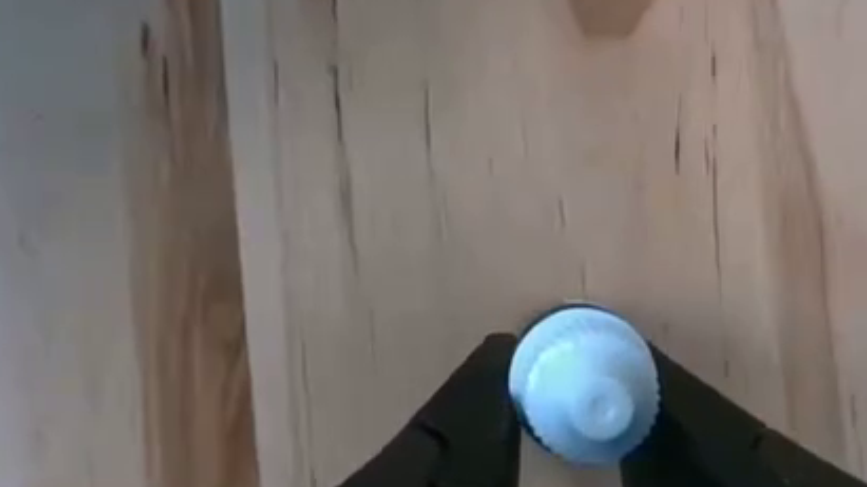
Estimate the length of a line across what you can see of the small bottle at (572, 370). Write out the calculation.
Physical span ≈ 1.9 cm
Endpoints: (530, 328), (643, 441)
Span in the image = √((643 − 530)² + (441 − 328)²) = 160 px
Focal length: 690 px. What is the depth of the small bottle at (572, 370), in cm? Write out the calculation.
Depth = focal length × physical span / span in the image = 690 × 1.9 / 160 = 8.2 cm
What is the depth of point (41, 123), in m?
0.10
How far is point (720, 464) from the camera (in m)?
0.07
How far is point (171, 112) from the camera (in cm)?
10.6
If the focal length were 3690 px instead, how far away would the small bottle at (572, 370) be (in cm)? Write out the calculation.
Depth = focal length × physical span / span in the image = 3690 × 1.9 / 160 = 43.8 cm
